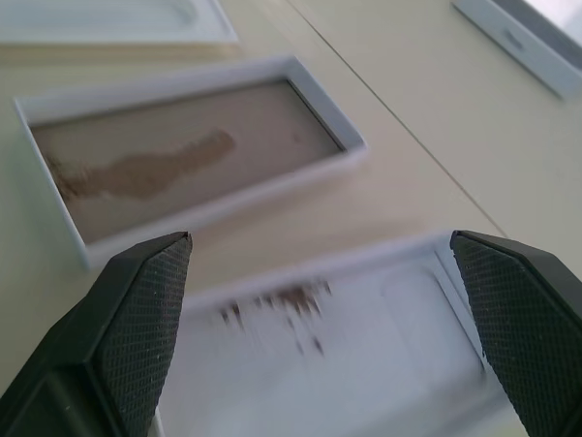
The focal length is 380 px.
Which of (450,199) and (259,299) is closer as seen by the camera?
(259,299)

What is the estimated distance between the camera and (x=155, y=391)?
0.074 m

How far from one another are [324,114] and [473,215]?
0.141 metres

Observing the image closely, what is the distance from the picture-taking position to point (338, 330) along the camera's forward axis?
0.203 m

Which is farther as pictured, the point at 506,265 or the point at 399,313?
the point at 399,313

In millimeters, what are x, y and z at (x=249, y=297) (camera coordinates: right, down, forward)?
(-22, 41, 199)

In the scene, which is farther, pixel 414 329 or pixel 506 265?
pixel 414 329

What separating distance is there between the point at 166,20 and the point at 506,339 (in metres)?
0.325

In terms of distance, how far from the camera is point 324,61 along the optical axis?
34.9 cm

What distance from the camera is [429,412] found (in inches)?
7.61

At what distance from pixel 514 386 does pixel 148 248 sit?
80mm

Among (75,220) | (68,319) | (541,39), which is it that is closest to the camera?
(68,319)

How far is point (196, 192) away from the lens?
0.721 ft

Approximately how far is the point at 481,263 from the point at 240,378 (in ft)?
0.420

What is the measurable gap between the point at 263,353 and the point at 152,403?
0.117 m

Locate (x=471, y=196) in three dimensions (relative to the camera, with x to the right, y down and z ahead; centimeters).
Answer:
(14.8, -1.8, 31.4)

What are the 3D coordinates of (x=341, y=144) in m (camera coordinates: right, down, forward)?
(0.037, -0.055, 0.283)

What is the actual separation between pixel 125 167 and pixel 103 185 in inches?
0.70

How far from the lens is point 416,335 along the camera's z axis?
8.44 inches

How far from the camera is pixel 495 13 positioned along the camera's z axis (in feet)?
1.559

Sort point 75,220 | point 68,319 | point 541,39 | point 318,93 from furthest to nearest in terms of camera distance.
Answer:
point 541,39, point 318,93, point 75,220, point 68,319

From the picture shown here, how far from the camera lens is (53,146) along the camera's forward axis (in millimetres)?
200

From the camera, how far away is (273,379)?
179mm
